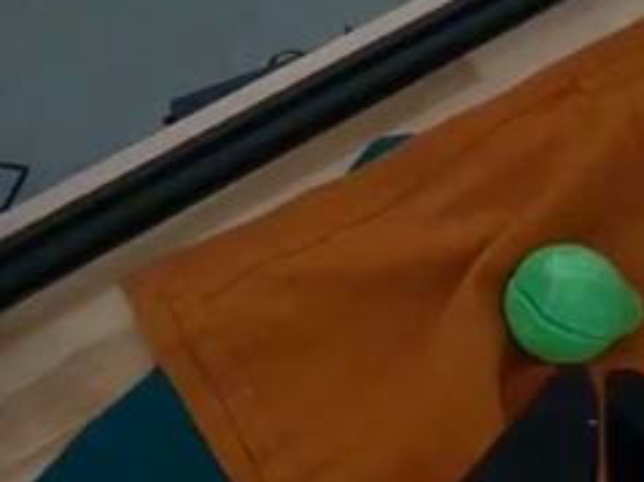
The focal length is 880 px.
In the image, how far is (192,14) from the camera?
4.896 ft

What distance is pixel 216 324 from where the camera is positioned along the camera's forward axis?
38.7 centimetres

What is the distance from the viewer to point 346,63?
1.390ft

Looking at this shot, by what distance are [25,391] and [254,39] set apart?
1.138 m

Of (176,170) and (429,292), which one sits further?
(176,170)

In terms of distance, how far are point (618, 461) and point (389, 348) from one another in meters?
0.289

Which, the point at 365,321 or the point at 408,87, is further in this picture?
the point at 408,87

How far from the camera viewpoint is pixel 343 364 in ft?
1.235

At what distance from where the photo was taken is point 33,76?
1466 mm

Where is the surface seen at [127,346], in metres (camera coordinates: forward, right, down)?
(0.395, -0.079, 0.045)

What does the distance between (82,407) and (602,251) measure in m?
0.230

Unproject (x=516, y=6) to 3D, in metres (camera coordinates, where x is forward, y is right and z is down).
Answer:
(0.435, 0.098, -0.119)

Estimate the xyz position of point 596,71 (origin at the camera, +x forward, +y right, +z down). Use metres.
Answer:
(0.425, 0.138, -0.086)

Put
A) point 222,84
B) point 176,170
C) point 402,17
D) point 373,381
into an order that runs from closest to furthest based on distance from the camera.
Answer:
point 373,381, point 176,170, point 402,17, point 222,84

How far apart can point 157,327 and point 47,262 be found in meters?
0.054

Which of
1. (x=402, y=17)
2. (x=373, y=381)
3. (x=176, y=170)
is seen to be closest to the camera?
(x=373, y=381)

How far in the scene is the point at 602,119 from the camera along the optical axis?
39.2 centimetres

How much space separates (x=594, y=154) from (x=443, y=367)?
119mm

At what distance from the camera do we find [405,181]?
0.406 meters

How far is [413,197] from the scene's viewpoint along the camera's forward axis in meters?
0.403

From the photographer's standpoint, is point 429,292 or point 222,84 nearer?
point 429,292

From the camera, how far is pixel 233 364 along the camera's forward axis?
381mm

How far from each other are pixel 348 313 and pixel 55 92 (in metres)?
1.169
